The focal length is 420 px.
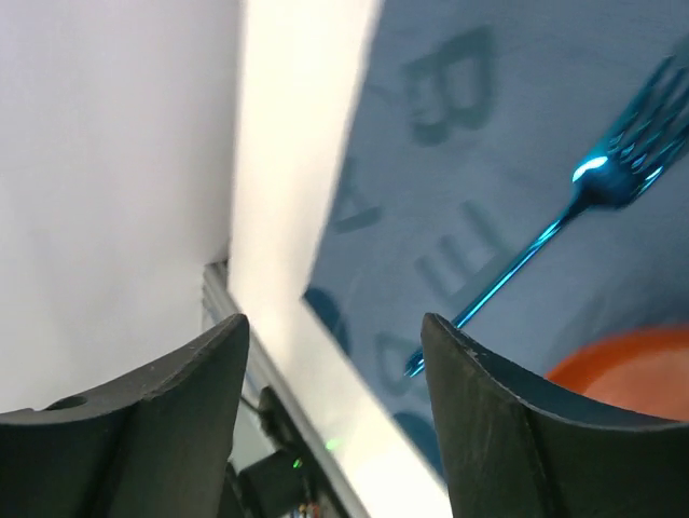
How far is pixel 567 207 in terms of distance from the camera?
0.564ft

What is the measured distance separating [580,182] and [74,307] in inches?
23.14

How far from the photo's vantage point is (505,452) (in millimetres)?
76

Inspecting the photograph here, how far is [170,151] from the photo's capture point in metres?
0.481

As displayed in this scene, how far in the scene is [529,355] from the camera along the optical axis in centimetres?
20.3

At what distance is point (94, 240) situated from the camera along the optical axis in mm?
498

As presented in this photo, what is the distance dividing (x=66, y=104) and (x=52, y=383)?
0.416 meters

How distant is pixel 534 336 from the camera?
0.653 feet

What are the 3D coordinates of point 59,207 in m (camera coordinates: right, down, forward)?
(-0.307, -0.055, 0.451)

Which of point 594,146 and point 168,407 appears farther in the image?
point 594,146

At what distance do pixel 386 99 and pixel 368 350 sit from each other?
0.176m

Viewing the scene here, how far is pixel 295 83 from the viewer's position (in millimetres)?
317

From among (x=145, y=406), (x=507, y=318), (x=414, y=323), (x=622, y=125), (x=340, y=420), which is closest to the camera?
(x=145, y=406)

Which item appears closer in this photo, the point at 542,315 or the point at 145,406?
the point at 145,406

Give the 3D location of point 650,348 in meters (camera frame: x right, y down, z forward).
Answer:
(0.107, 0.031, 0.146)

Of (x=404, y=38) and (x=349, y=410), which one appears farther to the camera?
(x=349, y=410)

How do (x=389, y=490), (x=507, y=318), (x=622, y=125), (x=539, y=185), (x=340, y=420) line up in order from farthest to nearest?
(x=340, y=420) > (x=389, y=490) > (x=507, y=318) > (x=539, y=185) > (x=622, y=125)

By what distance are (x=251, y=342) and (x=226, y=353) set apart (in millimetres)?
421

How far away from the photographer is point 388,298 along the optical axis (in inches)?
11.12

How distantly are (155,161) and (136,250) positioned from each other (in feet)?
0.424

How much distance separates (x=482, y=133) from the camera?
19.7 centimetres

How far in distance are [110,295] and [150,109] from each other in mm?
263

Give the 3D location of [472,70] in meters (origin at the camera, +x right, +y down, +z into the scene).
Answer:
(0.059, -0.086, 0.193)
